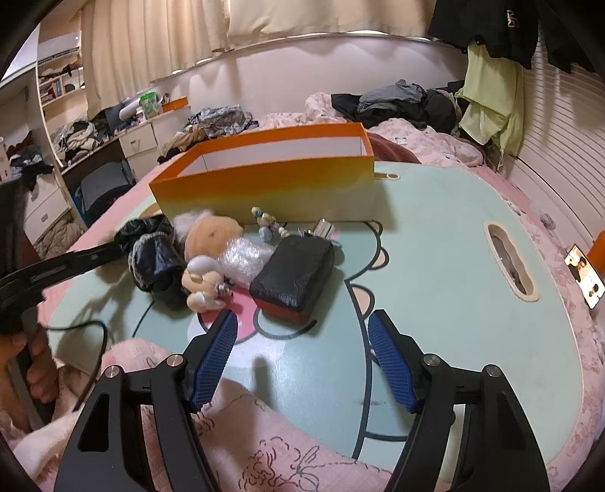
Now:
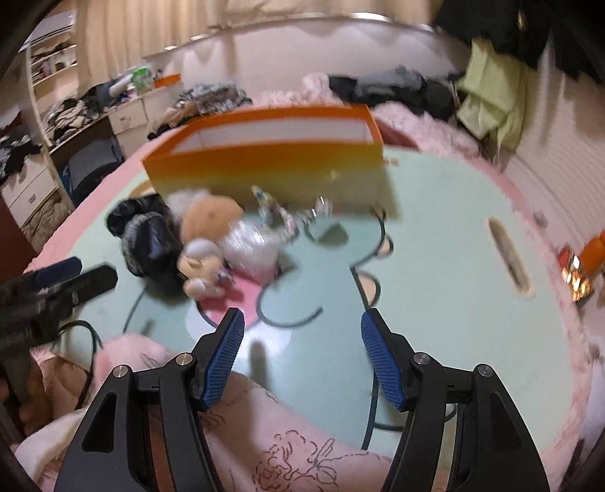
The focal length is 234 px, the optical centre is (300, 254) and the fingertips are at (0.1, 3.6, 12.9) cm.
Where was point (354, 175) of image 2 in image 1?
[350, 191]
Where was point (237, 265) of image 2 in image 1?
[235, 279]
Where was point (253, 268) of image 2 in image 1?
[250, 282]
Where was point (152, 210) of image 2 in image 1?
[158, 230]
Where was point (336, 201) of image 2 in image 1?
[333, 217]
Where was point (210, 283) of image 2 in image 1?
[210, 296]
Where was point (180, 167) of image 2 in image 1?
[185, 189]
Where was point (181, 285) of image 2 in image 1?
[184, 299]
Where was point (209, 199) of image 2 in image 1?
[211, 218]
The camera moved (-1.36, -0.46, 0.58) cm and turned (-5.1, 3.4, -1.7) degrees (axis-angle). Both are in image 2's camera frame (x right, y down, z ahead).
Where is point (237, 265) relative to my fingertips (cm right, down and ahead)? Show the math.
Same point in image 1: (235, 279)
Lens distortion: small
Corrected for the turn = (235, 279) rotated by (5.1, -3.4, 1.7) degrees = (220, 256)
Disparity in x = 220 − 237 = -17 px
Pixels from centre = 220 − 300 = -80 px
Depth = (focal length × move right − pixels from centre × move ahead) / disparity = (234 × (-1.36) − (-80) × 0.58) / (-17) = (-318.24 − (-46.4)) / (-17) = -271.84 / (-17) = 16.0 cm
Right of the camera ≈ -4.5 cm
Down from the camera ≈ 0.8 cm
From the fingertips = (right, down, depth) − fingertips = (-4.5, 0.8, 16.0) − (0.1, 3.6, 12.9) = (-4.6, -2.8, 3.1) cm
Is that point where the fingertips would close? no
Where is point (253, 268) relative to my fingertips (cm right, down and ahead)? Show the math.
Same point in image 1: (250, 282)
Lens distortion: small
Corrected for the turn = (250, 282) rotated by (5.1, -3.4, 1.7) degrees = (235, 260)
Disparity in x = 235 − 253 = -18 px
Pixels from centre = 235 − 300 = -65 px
Depth = (focal length × move right − pixels from centre × move ahead) / disparity = (234 × (-1.36) − (-65) × 0.58) / (-18) = (-318.24 − (-37.7)) / (-18) = -280.54 / (-18) = 15.6 cm
Right of the camera = (x − centre x) × depth / focal length = (253 − 300) × 15.6 / 234 = -3.1 cm
Down from the camera = (y − centre y) × depth / focal length = (268 − 254) × 15.6 / 234 = 0.9 cm
From the fingertips = (right, down, depth) − fingertips = (-3.1, 0.9, 15.6) − (0.1, 3.6, 12.9) = (-3.2, -2.7, 2.7) cm
Is that point where the fingertips would close? no
